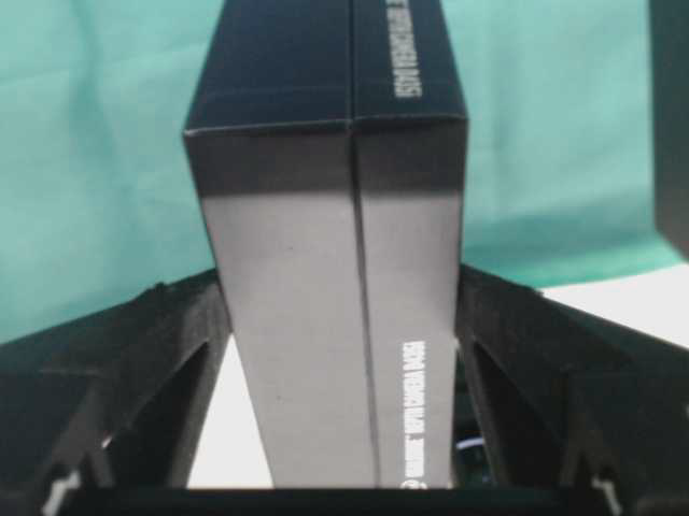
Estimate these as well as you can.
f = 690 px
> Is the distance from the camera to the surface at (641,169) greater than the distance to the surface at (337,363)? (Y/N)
Y
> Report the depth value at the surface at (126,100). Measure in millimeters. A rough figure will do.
~453mm
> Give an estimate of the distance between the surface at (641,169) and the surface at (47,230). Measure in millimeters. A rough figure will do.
~441mm
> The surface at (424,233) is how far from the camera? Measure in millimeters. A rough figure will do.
~132mm
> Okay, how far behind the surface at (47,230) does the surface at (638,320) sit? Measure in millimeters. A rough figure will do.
~95mm
